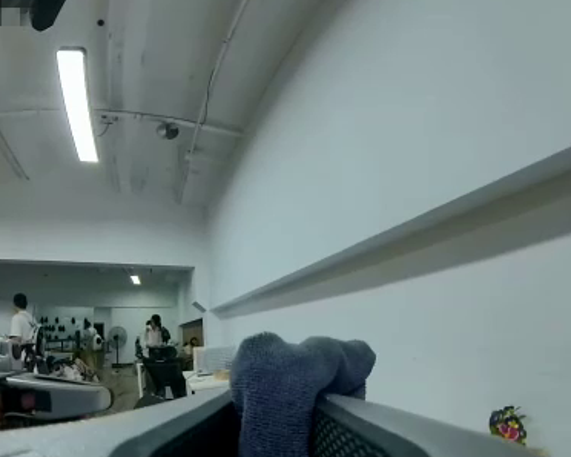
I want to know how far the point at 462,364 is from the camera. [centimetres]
The point at 462,364 sits about 55.6 cm away.
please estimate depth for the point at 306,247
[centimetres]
About 113.7 cm from the camera.
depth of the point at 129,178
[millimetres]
Roughly 2709 mm from the viewpoint.
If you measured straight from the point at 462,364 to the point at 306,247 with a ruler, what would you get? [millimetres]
Close to 814 mm.
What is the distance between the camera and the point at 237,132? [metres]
The point at 237,132 sits about 2.223 m away.
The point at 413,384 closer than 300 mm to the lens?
nope
